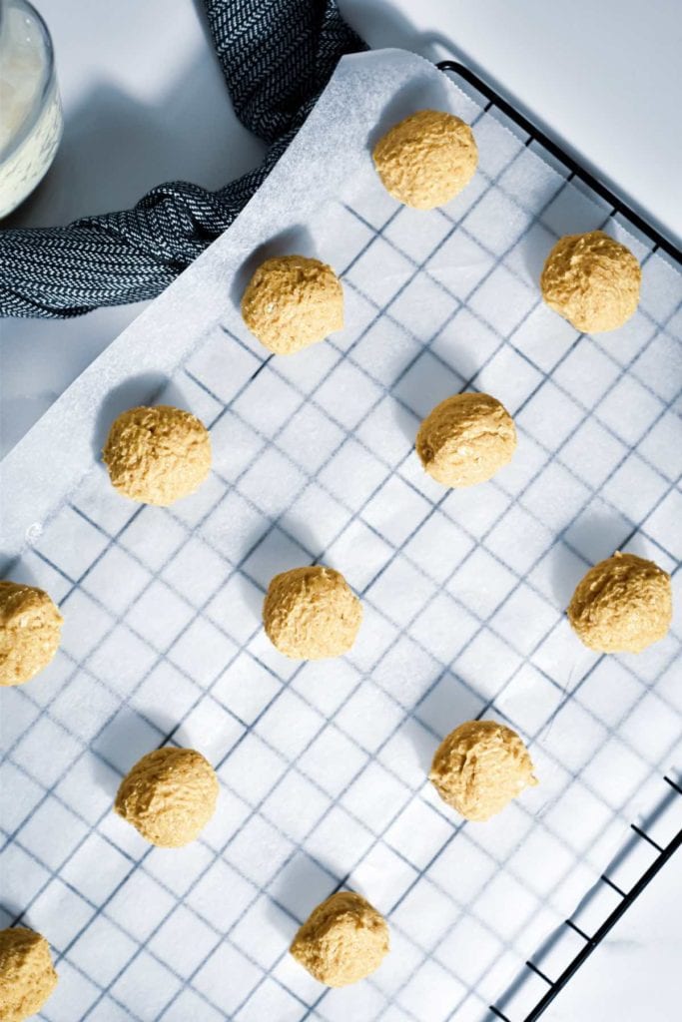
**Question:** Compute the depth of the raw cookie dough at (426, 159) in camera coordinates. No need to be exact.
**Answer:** 26 inches

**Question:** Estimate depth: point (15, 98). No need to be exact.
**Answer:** 24 inches

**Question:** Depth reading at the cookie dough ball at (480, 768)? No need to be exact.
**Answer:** 26 inches

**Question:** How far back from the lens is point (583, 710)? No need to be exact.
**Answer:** 27 inches

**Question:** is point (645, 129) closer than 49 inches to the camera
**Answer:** yes

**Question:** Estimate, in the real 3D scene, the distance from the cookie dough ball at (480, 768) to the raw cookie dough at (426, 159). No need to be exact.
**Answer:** 9 inches

